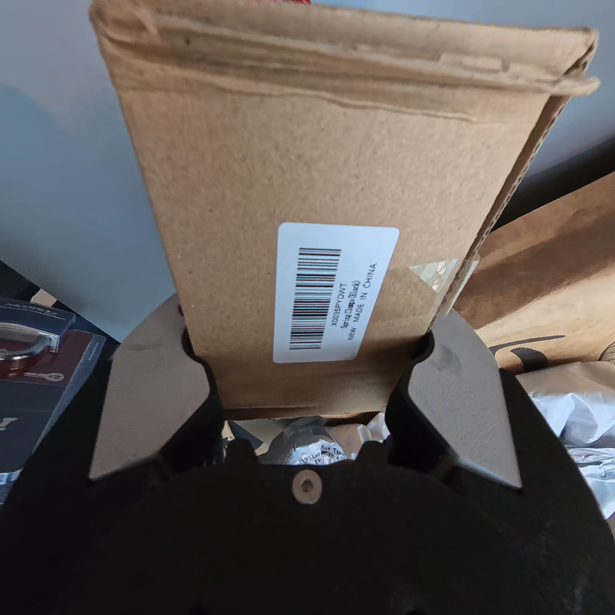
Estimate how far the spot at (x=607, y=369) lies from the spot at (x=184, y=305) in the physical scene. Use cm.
31.1

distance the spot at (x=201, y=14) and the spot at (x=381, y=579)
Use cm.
9.1

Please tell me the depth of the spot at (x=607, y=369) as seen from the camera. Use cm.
20.7

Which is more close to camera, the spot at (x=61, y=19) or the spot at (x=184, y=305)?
spot at (x=184, y=305)

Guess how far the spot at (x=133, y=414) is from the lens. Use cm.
6.6

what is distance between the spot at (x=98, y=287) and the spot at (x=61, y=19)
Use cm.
15.8

